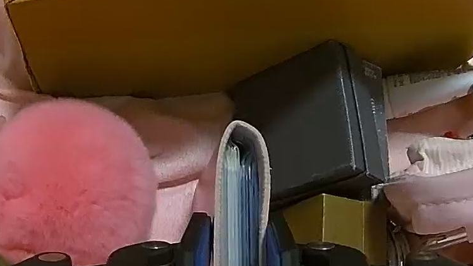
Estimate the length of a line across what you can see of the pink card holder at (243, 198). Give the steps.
Real size: about 1.6 cm
Edges: (213, 229), (266, 231)
Size in the image = sqrt((266 - 213)^2 + (231 - 229)^2) = 53 px
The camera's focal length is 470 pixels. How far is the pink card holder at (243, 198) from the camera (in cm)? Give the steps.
Distance = focal length * real size / size in the image = 470 * 1.6 / 53 = 14.2 cm
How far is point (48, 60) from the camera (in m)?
0.203
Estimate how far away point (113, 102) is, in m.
0.253
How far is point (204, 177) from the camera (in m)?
0.253
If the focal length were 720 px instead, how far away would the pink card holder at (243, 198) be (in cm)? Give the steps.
Distance = focal length * real size / size in the image = 720 * 1.6 / 53 = 21.7 cm
